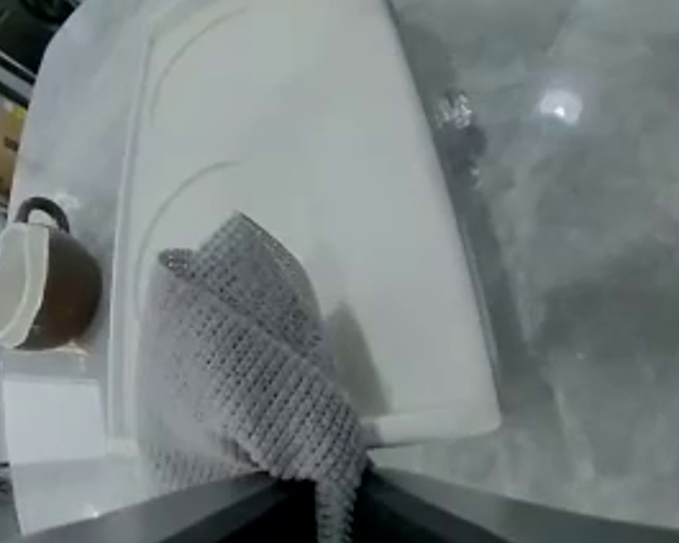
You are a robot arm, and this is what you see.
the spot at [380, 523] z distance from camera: 7.3 cm
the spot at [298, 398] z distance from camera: 7.5 cm
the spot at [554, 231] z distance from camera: 16.1 cm
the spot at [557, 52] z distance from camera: 18.0 cm
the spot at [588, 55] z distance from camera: 17.2 cm
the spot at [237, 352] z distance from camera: 7.3 cm
